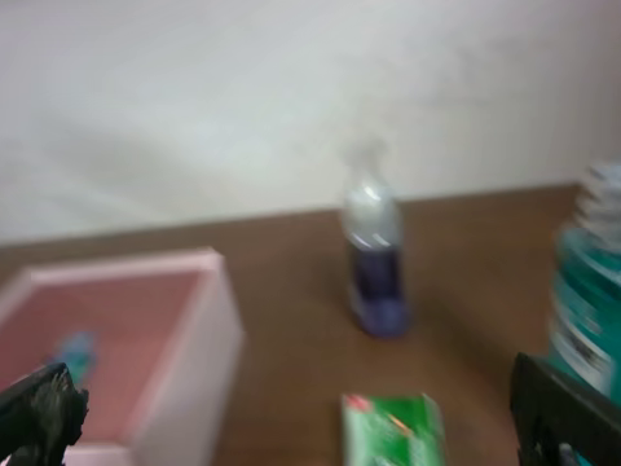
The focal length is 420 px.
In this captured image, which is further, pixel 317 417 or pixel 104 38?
pixel 104 38

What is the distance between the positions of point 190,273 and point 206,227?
28.8cm

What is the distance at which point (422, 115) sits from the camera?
57.7cm

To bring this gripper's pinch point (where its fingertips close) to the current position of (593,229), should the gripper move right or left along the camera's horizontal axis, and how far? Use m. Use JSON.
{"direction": "right", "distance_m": 0.134}

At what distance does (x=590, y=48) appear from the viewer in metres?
0.532

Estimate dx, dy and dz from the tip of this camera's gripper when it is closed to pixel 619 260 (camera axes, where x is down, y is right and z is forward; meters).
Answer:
(-0.022, 0.143, 0.099)

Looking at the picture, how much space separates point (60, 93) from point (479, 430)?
664mm

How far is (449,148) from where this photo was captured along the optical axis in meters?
0.593

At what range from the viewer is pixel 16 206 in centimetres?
68.3

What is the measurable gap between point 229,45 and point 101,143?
0.251 metres

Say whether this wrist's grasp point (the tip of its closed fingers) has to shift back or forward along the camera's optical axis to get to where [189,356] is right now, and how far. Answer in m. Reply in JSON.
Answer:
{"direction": "forward", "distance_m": 0.176}

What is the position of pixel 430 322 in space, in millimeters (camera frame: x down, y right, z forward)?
(80, 105, 382)

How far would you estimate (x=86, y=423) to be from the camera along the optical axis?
32.3 centimetres

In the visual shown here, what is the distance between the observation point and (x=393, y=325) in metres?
0.369

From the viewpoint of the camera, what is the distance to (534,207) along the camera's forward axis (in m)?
0.547

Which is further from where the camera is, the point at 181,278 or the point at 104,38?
the point at 104,38

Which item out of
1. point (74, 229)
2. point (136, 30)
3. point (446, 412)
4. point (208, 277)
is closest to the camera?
point (446, 412)

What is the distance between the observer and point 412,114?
0.577 metres

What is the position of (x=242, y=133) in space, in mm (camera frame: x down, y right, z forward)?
(-144, -99, 603)

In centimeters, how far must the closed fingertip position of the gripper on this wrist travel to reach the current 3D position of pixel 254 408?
24.9

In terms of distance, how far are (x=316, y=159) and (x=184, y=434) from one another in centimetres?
43.5

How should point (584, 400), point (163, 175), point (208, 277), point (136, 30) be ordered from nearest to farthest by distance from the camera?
point (584, 400) → point (208, 277) → point (136, 30) → point (163, 175)

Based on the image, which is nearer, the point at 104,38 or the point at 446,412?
the point at 446,412

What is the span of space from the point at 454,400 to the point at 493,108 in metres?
0.408

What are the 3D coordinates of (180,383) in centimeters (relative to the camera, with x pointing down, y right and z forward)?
(9.3, -8.1, 25.4)

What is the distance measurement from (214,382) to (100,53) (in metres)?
0.498

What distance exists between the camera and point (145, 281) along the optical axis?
1.229 feet
